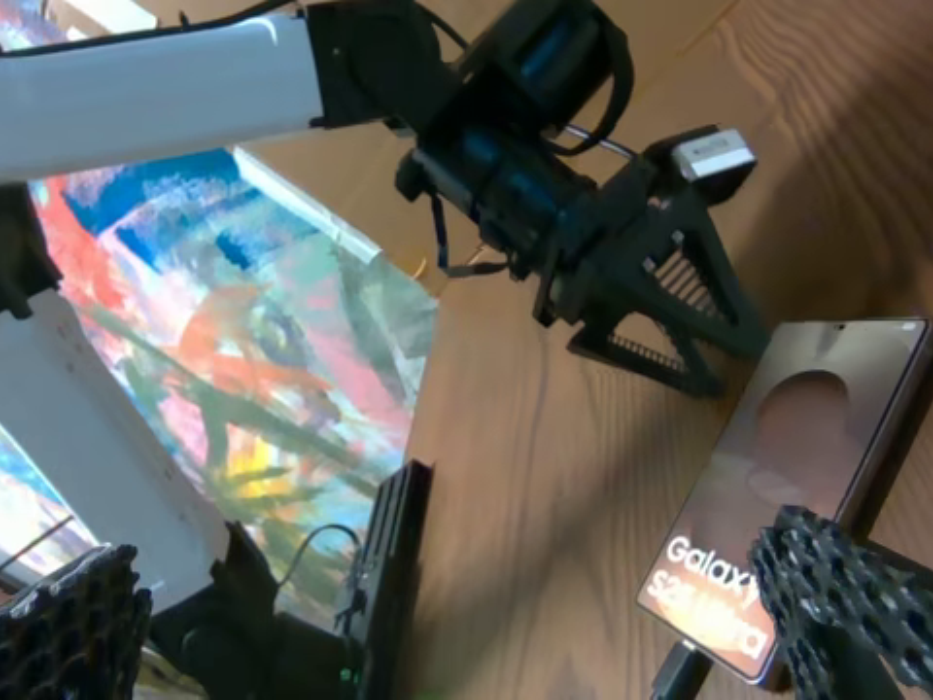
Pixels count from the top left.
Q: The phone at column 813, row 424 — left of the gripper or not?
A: no
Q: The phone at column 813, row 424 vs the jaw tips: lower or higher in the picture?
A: higher
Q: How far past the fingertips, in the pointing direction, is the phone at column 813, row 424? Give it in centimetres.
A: about 16 centimetres
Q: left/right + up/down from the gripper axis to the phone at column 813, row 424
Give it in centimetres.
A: 17 centimetres to the right; 7 centimetres down
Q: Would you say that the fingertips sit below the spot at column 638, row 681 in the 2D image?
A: no
